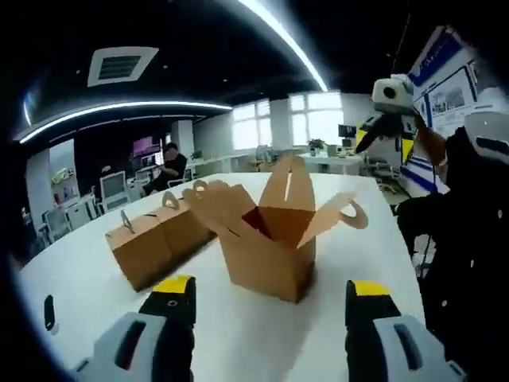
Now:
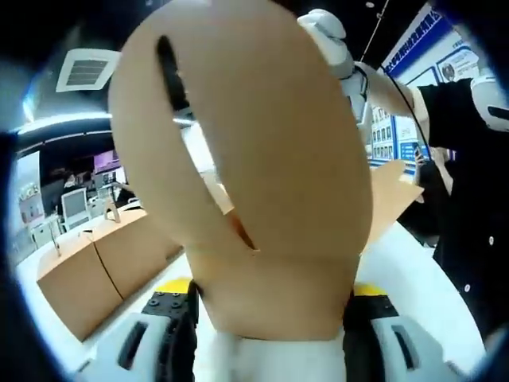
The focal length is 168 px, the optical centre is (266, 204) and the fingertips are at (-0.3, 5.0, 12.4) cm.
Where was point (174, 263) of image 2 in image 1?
[214, 240]
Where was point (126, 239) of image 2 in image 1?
[184, 221]
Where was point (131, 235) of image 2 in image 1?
[187, 218]
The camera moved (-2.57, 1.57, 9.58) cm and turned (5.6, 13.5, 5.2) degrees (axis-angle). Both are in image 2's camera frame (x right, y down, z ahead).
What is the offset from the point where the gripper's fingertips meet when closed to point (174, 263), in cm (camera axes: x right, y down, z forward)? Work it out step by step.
Match in image 1: (214, 240)
Lens distortion: too large to triangulate
Depth ≈ 21.2 cm
Right of the camera ≈ -13.7 cm
Down from the camera ≈ 8.9 cm
From the fingertips = (right, down, depth) - fingertips = (-13.7, 8.9, 21.2) - (-0.3, 5.0, 12.4) = (-13.4, 3.9, 8.8) cm
Between the fingers? no
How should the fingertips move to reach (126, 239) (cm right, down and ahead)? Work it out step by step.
Match in image 1: (184, 221)
Lens distortion: too large to triangulate
Depth ≈ 14.8 cm
Right of the camera ≈ -17.0 cm
Down from the camera ≈ 4.3 cm
From the fingertips = (right, down, depth) - fingertips = (-17.0, 4.3, 14.8) - (-0.3, 5.0, 12.4) = (-16.7, -0.7, 2.4) cm
Between the fingers? no
